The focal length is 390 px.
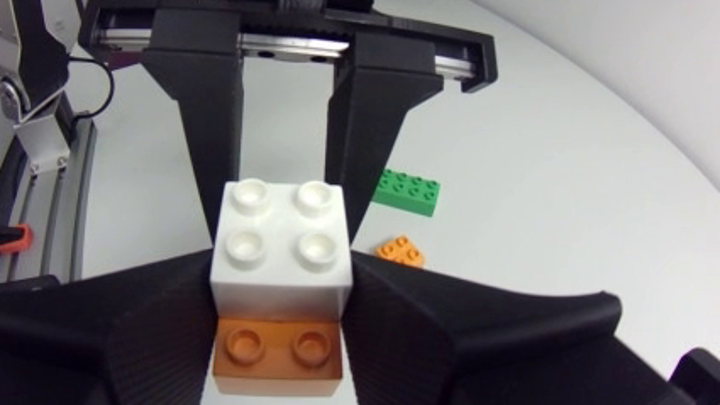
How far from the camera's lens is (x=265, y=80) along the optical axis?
54.6cm

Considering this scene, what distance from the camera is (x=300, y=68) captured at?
579mm

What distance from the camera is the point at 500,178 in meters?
0.429

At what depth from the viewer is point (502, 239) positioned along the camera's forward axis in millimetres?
369

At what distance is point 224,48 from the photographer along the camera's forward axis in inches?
4.10

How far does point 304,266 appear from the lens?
0.276 feet

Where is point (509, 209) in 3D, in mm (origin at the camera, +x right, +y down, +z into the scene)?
(162, 11, 396)

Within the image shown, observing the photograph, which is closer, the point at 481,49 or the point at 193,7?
the point at 193,7

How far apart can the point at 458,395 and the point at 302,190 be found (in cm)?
6.6

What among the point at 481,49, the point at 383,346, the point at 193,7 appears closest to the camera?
the point at 383,346

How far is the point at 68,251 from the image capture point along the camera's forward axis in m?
0.275

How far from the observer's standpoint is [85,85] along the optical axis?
1.717 ft

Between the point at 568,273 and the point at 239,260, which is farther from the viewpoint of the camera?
the point at 568,273

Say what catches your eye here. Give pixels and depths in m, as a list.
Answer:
- white brick (285, 249): 0.087 m
- green brick (410, 190): 0.375 m
- red-orange brick (275, 348): 0.086 m

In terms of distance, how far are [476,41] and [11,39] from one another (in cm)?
40.3

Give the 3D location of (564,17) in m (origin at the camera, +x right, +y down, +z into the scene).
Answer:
(0.451, -0.359, 0.662)

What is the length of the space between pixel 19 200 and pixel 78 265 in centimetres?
11.2

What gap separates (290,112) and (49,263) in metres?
0.345
